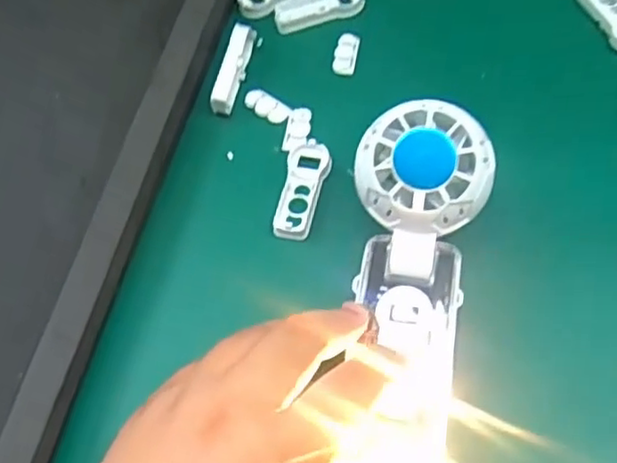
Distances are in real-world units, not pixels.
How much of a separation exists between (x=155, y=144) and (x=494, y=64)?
0.21 meters

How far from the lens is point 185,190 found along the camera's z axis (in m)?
0.38

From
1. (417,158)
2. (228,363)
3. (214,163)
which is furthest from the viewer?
(214,163)

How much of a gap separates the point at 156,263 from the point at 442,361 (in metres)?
0.16

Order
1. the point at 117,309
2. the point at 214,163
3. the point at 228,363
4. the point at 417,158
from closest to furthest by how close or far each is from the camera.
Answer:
the point at 228,363, the point at 417,158, the point at 117,309, the point at 214,163

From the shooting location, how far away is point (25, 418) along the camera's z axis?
29.8 cm

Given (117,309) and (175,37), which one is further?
(175,37)

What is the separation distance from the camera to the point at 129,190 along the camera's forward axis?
0.35 m

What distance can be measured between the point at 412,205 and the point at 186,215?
132 millimetres

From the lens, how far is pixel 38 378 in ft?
1.00

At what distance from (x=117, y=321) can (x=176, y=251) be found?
0.05 metres

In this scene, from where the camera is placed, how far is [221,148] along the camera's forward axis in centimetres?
38.7

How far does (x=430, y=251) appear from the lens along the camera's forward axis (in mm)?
312

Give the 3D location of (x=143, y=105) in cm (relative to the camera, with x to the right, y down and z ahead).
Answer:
(-9.1, -7.0, 37.2)

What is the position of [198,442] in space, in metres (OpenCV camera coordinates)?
(-0.037, 0.072, 0.229)

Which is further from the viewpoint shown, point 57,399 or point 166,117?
point 166,117

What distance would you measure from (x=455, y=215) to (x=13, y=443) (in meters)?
0.22

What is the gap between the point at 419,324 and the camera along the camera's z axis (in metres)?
0.30

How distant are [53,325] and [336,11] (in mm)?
251

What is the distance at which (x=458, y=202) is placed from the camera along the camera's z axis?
0.30 meters

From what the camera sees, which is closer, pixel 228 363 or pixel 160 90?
pixel 228 363

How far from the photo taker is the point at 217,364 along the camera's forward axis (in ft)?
0.82

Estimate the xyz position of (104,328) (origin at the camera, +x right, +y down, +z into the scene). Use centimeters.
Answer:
(-10.4, 4.9, 34.2)
